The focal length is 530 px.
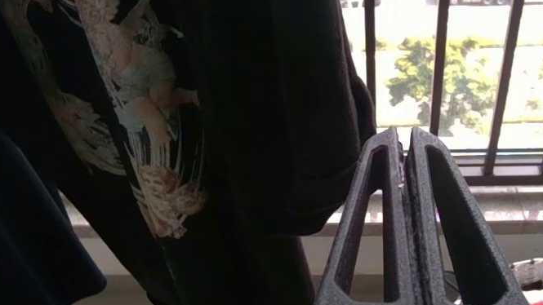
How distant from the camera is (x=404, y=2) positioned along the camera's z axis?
911 millimetres

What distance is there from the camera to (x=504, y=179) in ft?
3.616

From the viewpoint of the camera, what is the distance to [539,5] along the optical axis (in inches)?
34.29

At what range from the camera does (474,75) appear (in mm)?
993

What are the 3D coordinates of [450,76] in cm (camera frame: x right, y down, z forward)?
(34.7, -15.0, 100.0)

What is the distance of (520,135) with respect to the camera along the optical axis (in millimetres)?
1083

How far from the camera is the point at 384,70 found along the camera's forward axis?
1.015 m

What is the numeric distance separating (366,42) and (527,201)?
51.8cm

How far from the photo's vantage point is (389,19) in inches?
36.93

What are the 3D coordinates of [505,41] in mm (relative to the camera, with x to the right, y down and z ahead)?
(419, -201, 908)

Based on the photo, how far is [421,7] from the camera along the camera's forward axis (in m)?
0.914

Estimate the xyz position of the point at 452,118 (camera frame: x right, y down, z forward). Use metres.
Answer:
(0.377, -0.072, 1.072)

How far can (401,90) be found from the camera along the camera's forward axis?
1.044 metres
